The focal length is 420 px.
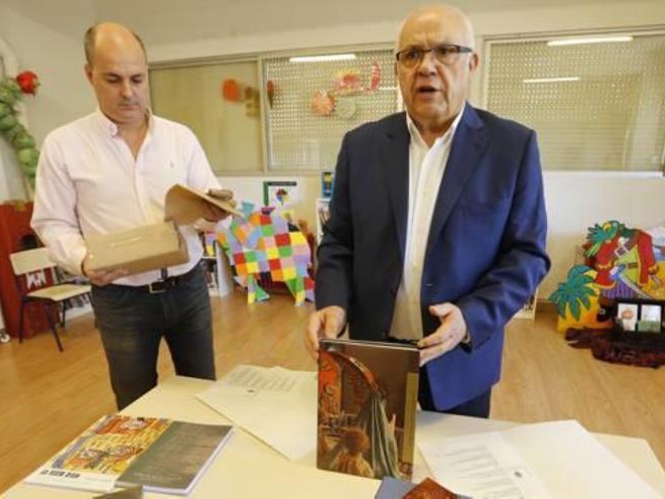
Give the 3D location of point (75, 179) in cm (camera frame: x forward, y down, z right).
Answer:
(128, -20, -75)

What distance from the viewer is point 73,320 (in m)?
3.73

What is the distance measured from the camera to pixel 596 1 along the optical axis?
3081mm

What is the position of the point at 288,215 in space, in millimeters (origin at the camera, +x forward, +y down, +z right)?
(4067, -327, -409)

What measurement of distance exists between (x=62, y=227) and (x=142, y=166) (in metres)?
0.29

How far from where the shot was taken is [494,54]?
342 centimetres

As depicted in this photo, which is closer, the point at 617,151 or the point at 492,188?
the point at 492,188

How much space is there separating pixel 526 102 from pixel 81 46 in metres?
4.18

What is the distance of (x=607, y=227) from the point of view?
302 centimetres

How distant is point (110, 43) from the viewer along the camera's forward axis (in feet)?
3.81

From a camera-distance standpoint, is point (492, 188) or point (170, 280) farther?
point (170, 280)

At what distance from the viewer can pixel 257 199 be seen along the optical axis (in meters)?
4.26

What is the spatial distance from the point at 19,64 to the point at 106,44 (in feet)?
11.1

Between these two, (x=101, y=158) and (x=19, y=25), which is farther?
(x=19, y=25)

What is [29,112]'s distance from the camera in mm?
3776

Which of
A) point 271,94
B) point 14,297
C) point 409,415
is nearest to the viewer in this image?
point 409,415

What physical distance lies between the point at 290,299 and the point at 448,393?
3.10m

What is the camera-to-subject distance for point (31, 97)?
3783 millimetres

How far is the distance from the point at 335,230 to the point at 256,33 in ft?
11.3

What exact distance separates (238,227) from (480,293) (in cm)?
323

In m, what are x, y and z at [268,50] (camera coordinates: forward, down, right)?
(3.92, -1.83, -0.58)

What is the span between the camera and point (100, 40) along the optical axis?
1.16 meters

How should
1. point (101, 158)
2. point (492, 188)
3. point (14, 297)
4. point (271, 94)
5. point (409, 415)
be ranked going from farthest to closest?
point (271, 94) → point (14, 297) → point (101, 158) → point (492, 188) → point (409, 415)
